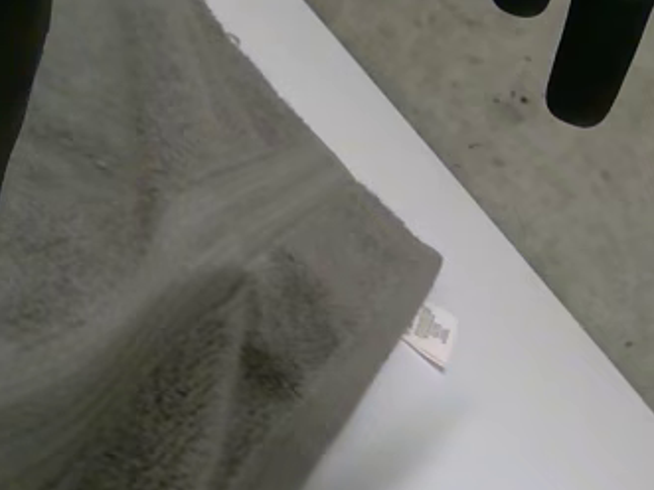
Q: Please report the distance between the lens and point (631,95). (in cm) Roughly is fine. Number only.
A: 53
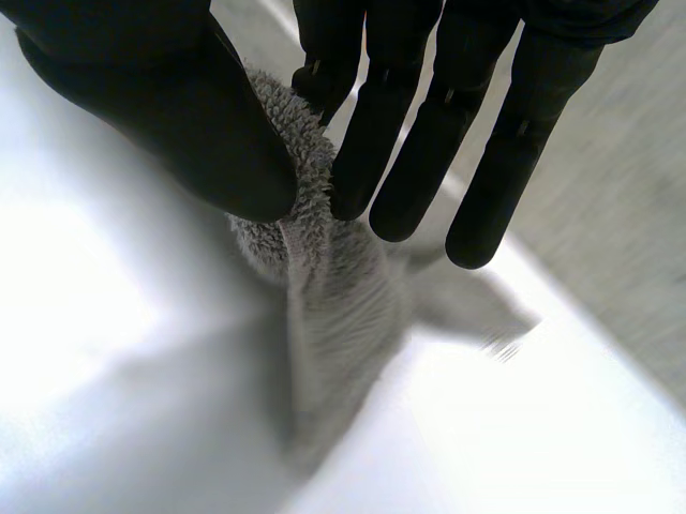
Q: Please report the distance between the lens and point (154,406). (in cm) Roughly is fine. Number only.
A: 18
